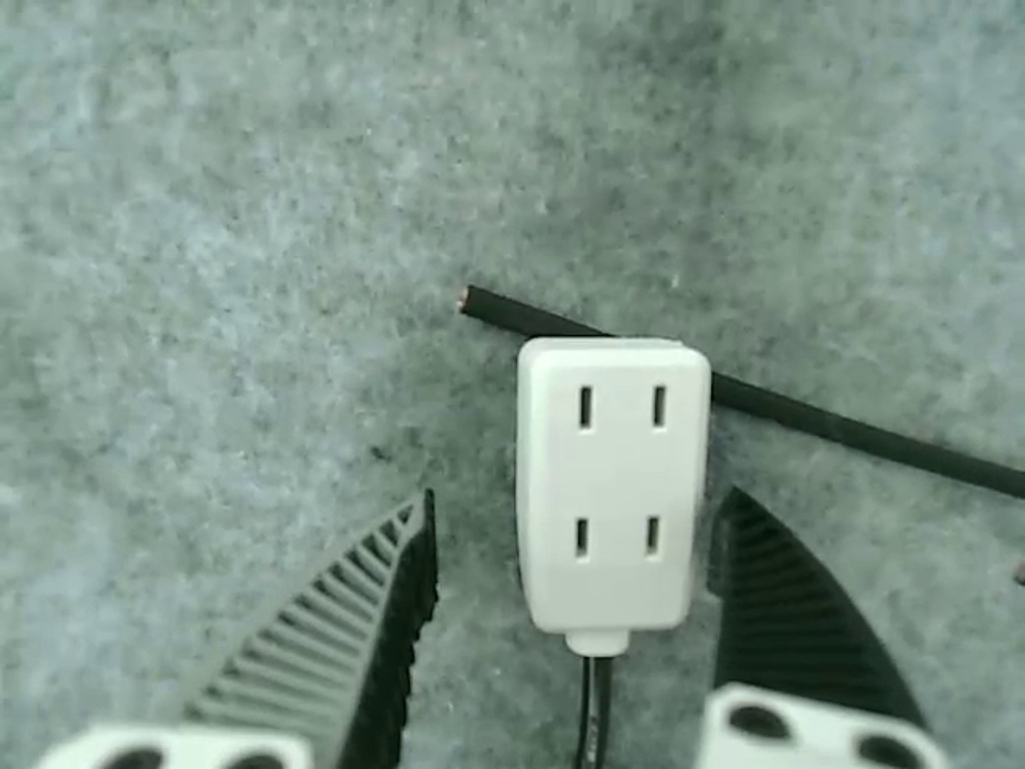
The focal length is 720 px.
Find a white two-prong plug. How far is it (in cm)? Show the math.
Location: (614, 409)
Edges: (518, 497), (702, 497)
Size in pixels = 702 − 518 = 184 px
Physical size ≈ 3.1 cm
Distance = focal length × physical size / size in pixels = 720 × 3.1 / 184 = 12.1 cm
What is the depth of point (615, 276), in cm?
13.6
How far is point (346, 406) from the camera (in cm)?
13.2
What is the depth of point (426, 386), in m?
0.13
